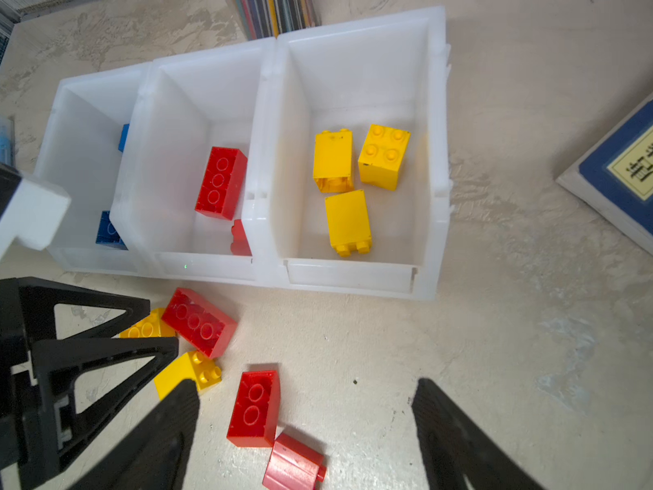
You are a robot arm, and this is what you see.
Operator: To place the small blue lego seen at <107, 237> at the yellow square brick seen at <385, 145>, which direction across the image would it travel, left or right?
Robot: right
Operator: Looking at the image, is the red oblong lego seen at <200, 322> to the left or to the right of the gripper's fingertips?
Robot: left
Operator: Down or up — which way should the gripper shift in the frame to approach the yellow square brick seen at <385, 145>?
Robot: up
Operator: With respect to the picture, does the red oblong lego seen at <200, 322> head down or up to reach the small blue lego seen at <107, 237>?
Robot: up
